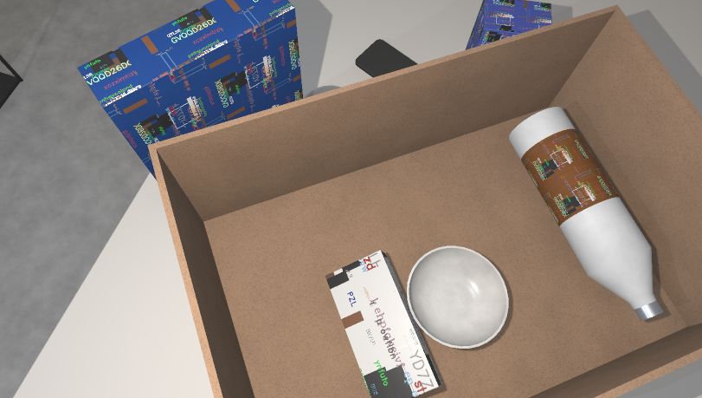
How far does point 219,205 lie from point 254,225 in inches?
2.30

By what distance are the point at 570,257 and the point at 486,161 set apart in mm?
189

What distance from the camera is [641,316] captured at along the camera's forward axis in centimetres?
65.6

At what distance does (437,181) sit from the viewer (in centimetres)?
77.7

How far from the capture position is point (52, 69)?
1.656m

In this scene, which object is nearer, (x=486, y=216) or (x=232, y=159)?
(x=232, y=159)

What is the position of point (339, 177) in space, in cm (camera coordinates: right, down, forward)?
(-1.7, -3.3, 77.4)

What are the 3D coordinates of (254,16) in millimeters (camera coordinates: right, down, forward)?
(-103, -195, 543)

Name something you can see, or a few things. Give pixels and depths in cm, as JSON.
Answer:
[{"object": "bowl", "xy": [457, 296], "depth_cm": 70.1}, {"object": "bottle", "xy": [587, 208], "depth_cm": 67.8}, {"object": "box", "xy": [383, 331], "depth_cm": 63.4}]

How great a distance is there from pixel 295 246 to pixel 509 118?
1.325 feet

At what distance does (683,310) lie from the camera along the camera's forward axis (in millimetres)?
697

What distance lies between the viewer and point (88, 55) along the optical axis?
168.5 centimetres

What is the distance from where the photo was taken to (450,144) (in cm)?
80.4

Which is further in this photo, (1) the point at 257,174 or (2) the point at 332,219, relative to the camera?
(2) the point at 332,219

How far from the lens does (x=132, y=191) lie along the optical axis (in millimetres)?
1494

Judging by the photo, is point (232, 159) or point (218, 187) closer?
point (232, 159)

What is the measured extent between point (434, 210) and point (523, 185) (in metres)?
0.147

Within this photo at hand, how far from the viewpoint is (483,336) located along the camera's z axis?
2.156 ft
